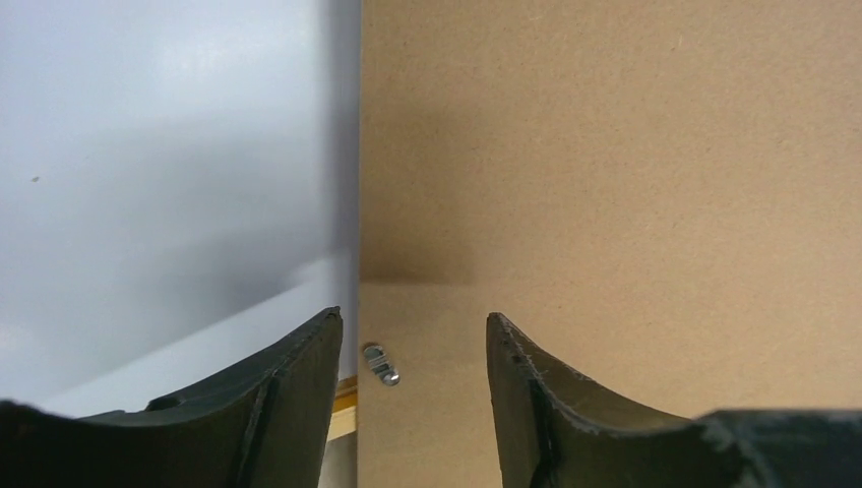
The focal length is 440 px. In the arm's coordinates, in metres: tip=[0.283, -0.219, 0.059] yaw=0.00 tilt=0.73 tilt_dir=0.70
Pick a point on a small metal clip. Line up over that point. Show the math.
Small metal clip: at (381, 366)
Spot straight below the gripper: (376, 288)
Offset right in the picture ≈ 0.000 m
Offset up in the picture ≈ -0.037 m
Picture right, in the arm's axes = (cos(yaw), sin(yaw)) = (cos(0.00), sin(0.00)) = (1.000, 0.000)
Picture up, in the arm's axes = (-sin(yaw), cos(yaw)) = (0.000, 1.000)
Move = offset right * picture right + offset up * picture up = 0.000 * (1.000, 0.000) + (-0.037) * (0.000, 1.000) = (0.000, -0.037) m
New position = tip + move = (0.283, -0.219) + (0.000, -0.037) = (0.283, -0.256) m
Length of the move = sqrt(0.000^2 + (-0.037)^2) = 0.037 m
Lined up before moving (within 0.02 m)? 0.037 >= 0.02, so no
